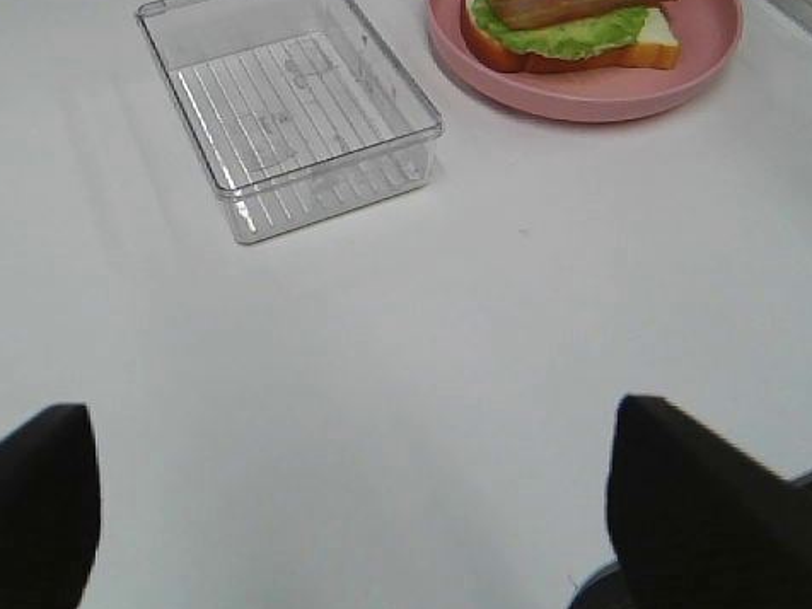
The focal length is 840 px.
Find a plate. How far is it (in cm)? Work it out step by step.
Pixel: (705, 17)
Edges: (429, 21), (741, 21)
Size in the image = 741 − 429 = 312 px
True size ≈ 20.3 cm
Distance = focal length × true size ÷ size in the image = 840 × 20.3 ÷ 312 = 54.7 cm
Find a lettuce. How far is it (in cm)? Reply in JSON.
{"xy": [584, 36], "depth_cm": 55.3}
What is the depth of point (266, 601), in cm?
34.7
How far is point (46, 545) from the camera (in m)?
0.101
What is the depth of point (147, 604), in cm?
34.7
